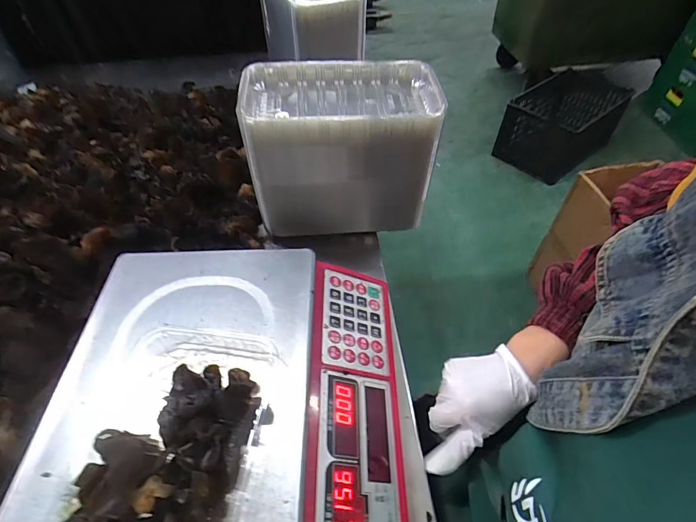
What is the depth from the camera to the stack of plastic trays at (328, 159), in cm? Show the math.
Edges: (235, 109), (446, 109)
Physical size parallel to the image plane ≈ 29.5 cm
Size in pixels = 446 − 235 = 211 px
Focal length ≈ 380 px
Distance = focal length × physical size ÷ size in pixels = 380 × 29.5 ÷ 211 = 53.1 cm
